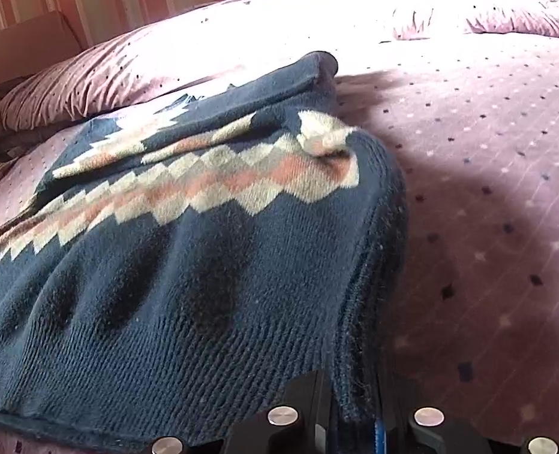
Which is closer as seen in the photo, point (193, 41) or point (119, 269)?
point (119, 269)

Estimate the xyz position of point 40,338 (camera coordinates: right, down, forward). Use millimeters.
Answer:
(-167, 69, 206)

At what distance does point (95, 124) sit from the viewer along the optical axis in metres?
0.580

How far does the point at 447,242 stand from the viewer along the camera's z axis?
20.6 centimetres

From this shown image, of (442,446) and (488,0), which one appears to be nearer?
(442,446)

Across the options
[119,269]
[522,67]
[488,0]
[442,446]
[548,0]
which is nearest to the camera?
[442,446]

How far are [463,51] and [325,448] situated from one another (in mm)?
707

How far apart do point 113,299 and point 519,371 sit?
231 mm

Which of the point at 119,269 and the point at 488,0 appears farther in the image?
the point at 488,0

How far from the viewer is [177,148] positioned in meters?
0.421

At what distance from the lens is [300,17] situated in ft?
2.488

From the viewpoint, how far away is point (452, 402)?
0.414 feet

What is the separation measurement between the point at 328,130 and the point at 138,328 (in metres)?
0.223

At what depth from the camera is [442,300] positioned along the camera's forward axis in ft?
0.561

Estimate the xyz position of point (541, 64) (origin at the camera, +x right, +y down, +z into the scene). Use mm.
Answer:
(413, -282, 454)

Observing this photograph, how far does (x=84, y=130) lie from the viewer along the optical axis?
571mm

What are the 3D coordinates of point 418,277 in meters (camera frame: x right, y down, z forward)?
(0.075, 0.027, 0.190)

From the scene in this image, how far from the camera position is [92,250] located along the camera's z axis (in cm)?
26.7

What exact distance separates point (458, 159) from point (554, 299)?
171mm

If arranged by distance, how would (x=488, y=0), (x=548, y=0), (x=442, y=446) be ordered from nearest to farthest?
(x=442, y=446) < (x=488, y=0) < (x=548, y=0)

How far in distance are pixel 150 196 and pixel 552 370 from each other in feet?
1.095

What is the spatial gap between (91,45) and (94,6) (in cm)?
23.0

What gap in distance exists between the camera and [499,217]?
21.0cm
